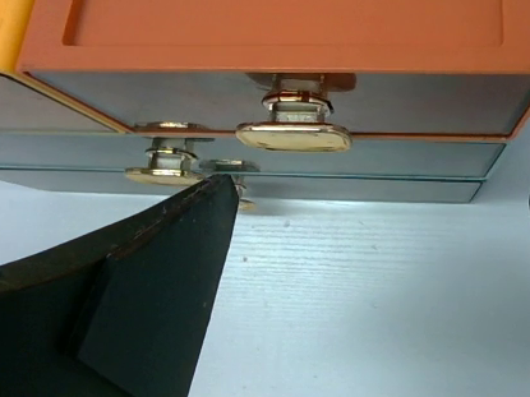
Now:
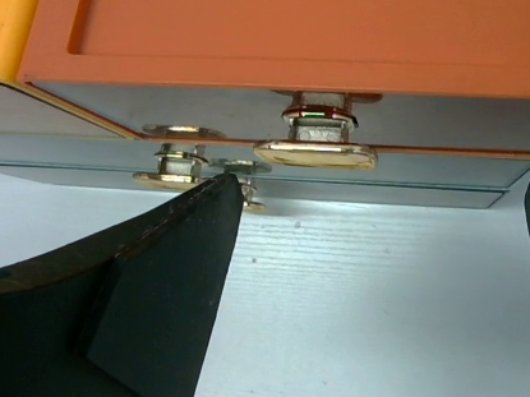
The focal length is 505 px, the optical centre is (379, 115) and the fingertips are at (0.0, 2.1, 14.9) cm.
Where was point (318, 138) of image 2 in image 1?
[295, 120]
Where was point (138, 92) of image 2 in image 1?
[129, 81]
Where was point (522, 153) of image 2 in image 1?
[490, 136]
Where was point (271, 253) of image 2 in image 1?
[261, 251]
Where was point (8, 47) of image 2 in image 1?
[7, 41]
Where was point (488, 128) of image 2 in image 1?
[454, 109]
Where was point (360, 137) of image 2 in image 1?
[336, 122]
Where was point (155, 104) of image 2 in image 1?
[145, 95]
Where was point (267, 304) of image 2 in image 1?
[258, 301]
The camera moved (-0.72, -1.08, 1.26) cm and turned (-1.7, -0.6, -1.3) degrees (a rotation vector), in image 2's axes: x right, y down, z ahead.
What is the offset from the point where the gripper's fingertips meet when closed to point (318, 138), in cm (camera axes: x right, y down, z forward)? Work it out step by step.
Same point in image 1: (295, 120)
Lens distortion: small
Corrected for the turn = (295, 120) rotated by (1.7, 0.6, 1.3) degrees = (300, 103)
Disparity in y = 103 - 138 = -35 px
Pixels from centre = 103 - 115 = -12 px
Depth = (focal length * move down - pixels from centre * move ahead) / disparity = (505 * (-1.08) - (-12) * 1.26) / (-35) = (-545.4 - (-15.12)) / (-35) = -530.28 / (-35) = 15.2 cm
Right of the camera = (x - centre x) * depth / focal length = (318 - 379) * 15.2 / 505 = -1.8 cm
Down from the camera = (y - centre y) * depth / focal length = (138 - 115) * 15.2 / 505 = 0.7 cm
From the fingertips = (right, down, depth) - fingertips = (-1.8, 0.7, 15.2) - (0.0, 2.1, 14.9) = (-1.8, -1.4, 0.3) cm
Between the fingers? maybe
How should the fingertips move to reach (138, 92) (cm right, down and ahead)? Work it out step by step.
Same point in image 1: (129, 81)
Lens distortion: small
Corrected for the turn = (129, 81) rotated by (1.7, 0.6, 1.3) degrees = (136, 61)
Disparity in y = 61 - 92 = -31 px
Pixels from centre = 61 - 115 = -54 px
Depth = (focal length * move down - pixels from centre * move ahead) / disparity = (505 * (-1.08) - (-54) * 1.26) / (-31) = (-545.4 - (-68.04)) / (-31) = -477.36 / (-31) = 15.4 cm
Right of the camera = (x - centre x) * depth / focal length = (138 - 379) * 15.4 / 505 = -7.3 cm
Down from the camera = (y - centre y) * depth / focal length = (92 - 115) * 15.4 / 505 = -0.7 cm
From the fingertips = (right, down, depth) - fingertips = (-7.3, -0.7, 15.4) - (0.0, 2.1, 14.9) = (-7.3, -2.8, 0.5) cm
Between the fingers? no
